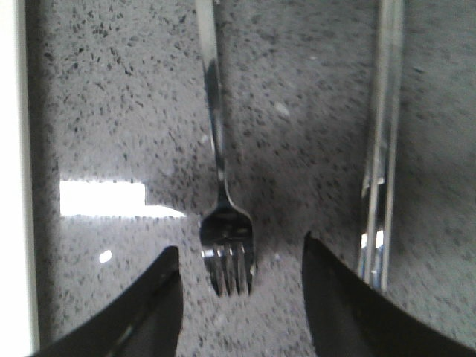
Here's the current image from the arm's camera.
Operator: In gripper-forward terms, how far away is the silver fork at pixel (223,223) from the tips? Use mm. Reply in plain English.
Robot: The forward distance from the fingertips along the approach axis to the silver fork at pixel (223,223) is 51 millimeters.
